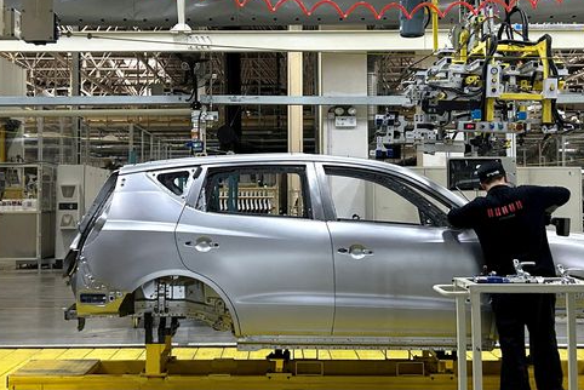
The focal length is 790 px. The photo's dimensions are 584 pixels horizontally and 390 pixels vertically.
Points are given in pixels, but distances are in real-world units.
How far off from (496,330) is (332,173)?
1480 mm

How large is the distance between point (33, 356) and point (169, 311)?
6.78ft

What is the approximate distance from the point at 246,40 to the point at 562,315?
6.55m

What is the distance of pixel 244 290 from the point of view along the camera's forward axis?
5.12 meters

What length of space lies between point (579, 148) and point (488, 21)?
37.2 ft

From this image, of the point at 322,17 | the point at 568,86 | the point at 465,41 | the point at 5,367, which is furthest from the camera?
the point at 568,86

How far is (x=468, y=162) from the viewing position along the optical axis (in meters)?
10.7

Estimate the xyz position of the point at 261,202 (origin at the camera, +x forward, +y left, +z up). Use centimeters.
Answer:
(1495, 59, -15)

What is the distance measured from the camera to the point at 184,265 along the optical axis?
5179mm

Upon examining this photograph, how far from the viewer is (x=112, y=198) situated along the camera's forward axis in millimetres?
5381

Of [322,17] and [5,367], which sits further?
[322,17]

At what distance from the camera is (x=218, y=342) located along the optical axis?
24.2 ft

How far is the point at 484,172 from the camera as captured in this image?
4.88 metres

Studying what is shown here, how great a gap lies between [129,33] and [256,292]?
6525mm

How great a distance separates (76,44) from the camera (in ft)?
36.0

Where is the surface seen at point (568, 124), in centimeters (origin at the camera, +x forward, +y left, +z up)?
(993, -342, 88)

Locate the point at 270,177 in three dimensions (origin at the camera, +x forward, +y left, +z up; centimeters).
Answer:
(1522, 41, 34)

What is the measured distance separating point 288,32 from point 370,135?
3.90 metres

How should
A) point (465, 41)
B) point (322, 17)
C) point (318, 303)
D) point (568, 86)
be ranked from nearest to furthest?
point (318, 303), point (465, 41), point (322, 17), point (568, 86)

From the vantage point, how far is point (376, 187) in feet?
41.0

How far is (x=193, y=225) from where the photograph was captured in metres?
5.23

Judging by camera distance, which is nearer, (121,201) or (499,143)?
(121,201)
